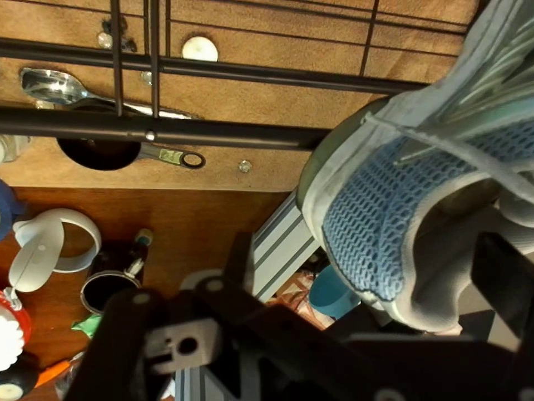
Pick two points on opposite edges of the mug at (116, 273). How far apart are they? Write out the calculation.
True size: about 10.0 cm
Edge pixels: (100, 313), (129, 243)
Size in pixels = sqrt((129 - 100)^2 + (313 - 243)^2) = 76 px
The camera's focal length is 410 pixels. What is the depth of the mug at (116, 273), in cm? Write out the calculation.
Distance from the camera = focal length * true size / size in pixels = 410 * 10.0 / 76 = 53.9 cm
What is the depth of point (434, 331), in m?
0.186
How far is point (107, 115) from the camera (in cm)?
21.1
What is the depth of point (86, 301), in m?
0.531
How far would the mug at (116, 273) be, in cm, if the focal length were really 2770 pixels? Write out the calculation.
Distance from the camera = focal length * true size / size in pixels = 2770 * 10.0 / 76 = 364.5 cm
